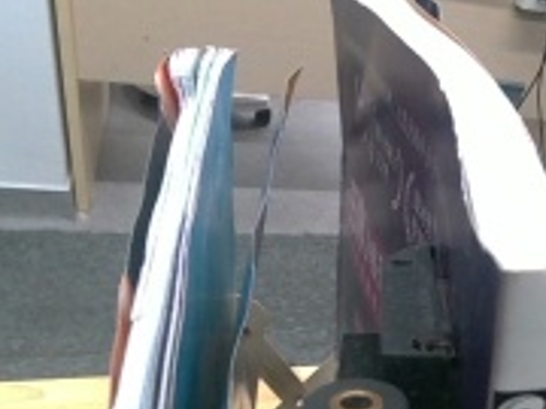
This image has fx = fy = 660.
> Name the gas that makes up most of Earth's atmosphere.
Nitrogen
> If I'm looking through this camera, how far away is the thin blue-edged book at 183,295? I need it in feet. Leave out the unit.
0.4
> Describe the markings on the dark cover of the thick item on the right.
It has blurry, light pinkish lettering or script-like markings on a dark background.
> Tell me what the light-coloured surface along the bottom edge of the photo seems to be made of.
Wood or wood-look laminate
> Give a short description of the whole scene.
Several books or booklets stand upright on a light surface, with a stack on the left and a thick, dark-covered one on the right. Behind them is a grey floor with what looks like pale office furniture.
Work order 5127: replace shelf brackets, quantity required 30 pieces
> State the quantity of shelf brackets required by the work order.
30 pieces
